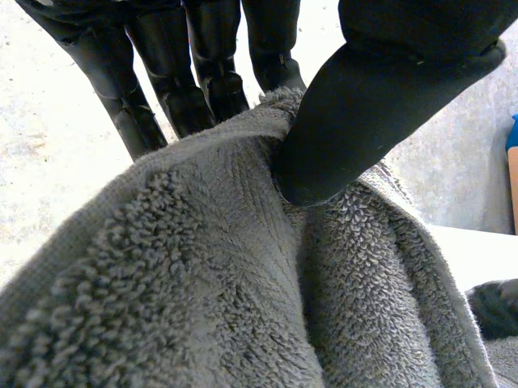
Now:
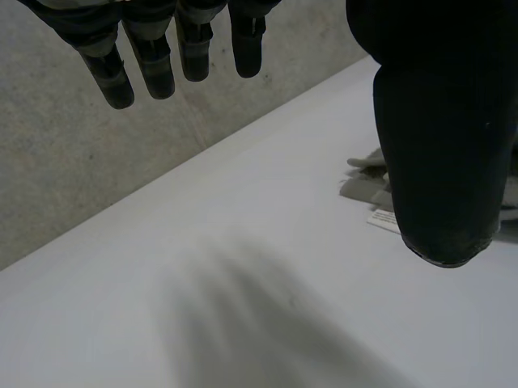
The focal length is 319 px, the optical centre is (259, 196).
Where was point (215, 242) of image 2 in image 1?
out of view
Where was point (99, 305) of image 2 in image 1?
out of view
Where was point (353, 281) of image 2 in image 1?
out of view
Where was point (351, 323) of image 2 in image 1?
out of view
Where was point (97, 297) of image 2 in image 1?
out of view
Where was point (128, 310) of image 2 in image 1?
out of view
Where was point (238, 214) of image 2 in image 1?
out of view
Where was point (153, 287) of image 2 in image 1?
out of view
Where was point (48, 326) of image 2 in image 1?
out of view
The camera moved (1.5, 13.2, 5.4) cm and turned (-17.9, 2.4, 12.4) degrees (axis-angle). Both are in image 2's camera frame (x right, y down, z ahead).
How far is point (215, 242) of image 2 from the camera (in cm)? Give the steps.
Match in image 1: out of view, so can't triangulate
Depth ≈ 36.7 cm
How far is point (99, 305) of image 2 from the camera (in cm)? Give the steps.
Match in image 1: out of view, so can't triangulate
Depth ≈ 35.0 cm
